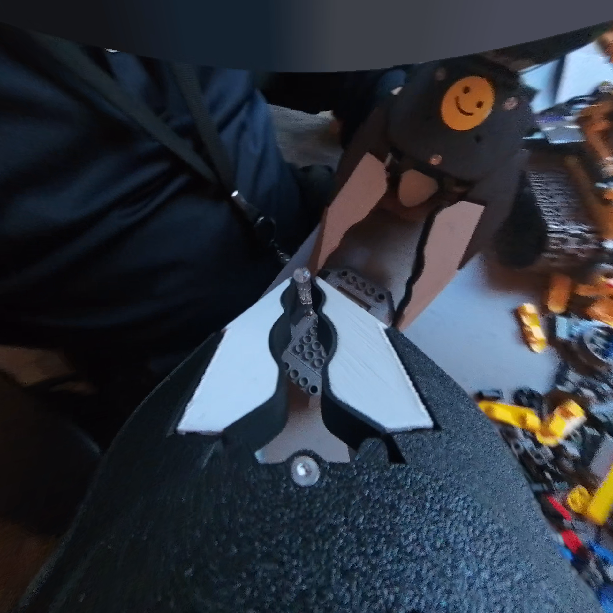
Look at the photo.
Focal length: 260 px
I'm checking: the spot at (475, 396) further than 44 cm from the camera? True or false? false
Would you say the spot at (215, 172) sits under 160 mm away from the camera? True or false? false
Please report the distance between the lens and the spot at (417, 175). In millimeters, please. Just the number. 174
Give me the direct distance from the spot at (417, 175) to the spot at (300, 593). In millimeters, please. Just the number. 203
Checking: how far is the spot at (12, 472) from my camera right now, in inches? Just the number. 8.8
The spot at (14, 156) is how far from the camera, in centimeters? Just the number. 15.4
